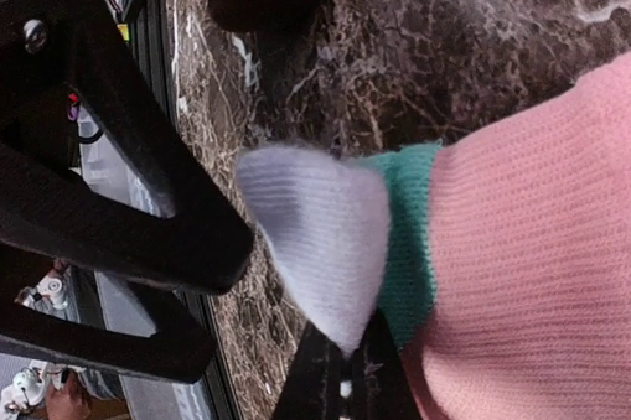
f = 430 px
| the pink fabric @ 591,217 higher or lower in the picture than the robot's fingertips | higher |
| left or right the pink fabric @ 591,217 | right |
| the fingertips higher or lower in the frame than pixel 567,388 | higher |
